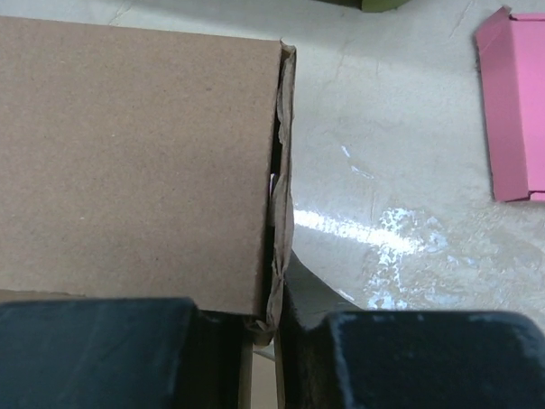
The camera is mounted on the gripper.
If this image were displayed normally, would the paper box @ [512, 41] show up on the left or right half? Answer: Right
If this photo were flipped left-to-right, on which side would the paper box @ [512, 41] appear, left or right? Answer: Left
